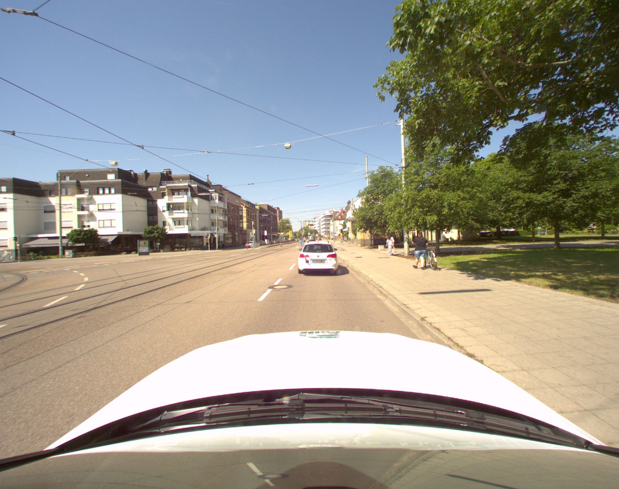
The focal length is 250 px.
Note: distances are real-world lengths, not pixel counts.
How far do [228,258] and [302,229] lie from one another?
25.1m

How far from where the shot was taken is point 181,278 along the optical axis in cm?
1152

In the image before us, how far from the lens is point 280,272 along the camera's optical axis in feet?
38.8

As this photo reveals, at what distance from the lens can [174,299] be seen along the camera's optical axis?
23.2 feet

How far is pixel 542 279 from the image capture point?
6.63 metres

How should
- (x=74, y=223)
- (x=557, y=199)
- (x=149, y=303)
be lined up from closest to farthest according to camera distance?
(x=149, y=303)
(x=557, y=199)
(x=74, y=223)

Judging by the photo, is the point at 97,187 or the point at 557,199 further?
the point at 97,187

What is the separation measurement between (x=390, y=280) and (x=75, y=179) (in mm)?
60083

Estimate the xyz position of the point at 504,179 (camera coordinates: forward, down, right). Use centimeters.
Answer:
(1771, -467, 1437)

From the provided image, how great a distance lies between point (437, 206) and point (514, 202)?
677 centimetres

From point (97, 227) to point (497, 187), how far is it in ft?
181

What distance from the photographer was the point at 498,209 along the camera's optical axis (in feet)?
60.0

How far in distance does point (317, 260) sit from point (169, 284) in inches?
230

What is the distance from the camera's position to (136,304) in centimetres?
687

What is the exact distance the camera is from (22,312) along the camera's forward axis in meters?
6.53

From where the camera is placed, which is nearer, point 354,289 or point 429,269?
point 354,289

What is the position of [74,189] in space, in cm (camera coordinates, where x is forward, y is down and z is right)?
(4242, -901, -3898)

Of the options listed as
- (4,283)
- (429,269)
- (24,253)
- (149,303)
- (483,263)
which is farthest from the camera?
(24,253)

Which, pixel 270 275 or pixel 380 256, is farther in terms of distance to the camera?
pixel 380 256

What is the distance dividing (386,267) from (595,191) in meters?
13.7

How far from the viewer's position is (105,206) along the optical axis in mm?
42701

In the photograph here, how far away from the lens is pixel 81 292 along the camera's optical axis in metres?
8.90

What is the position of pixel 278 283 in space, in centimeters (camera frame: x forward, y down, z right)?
(875, 133, -104)
